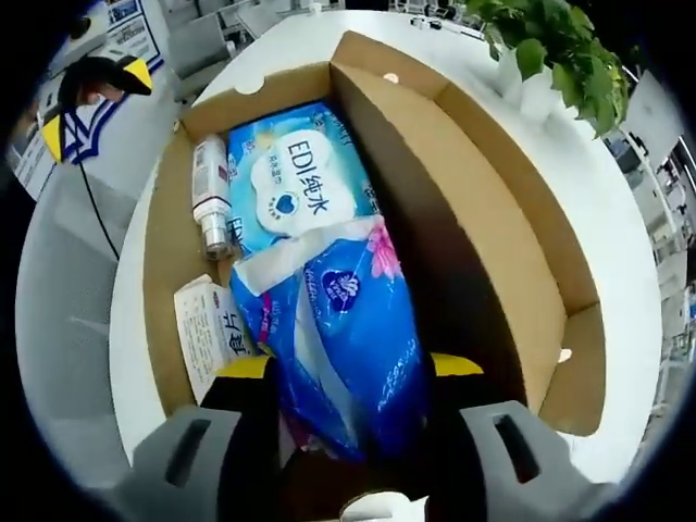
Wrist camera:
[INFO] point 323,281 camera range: 101 mm
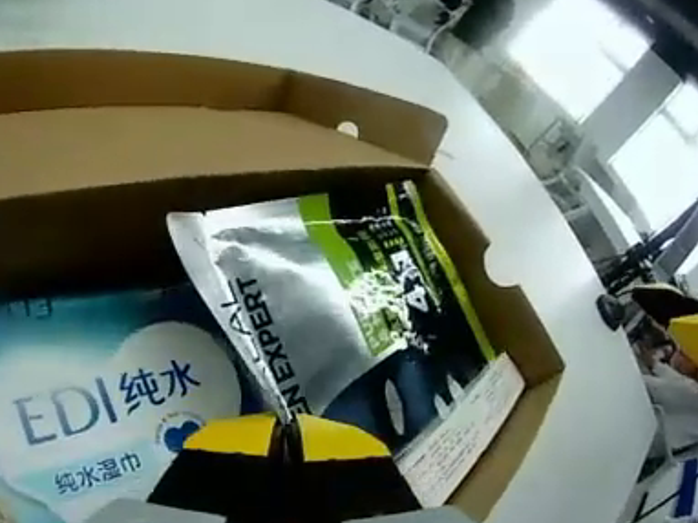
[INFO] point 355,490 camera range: 73 mm
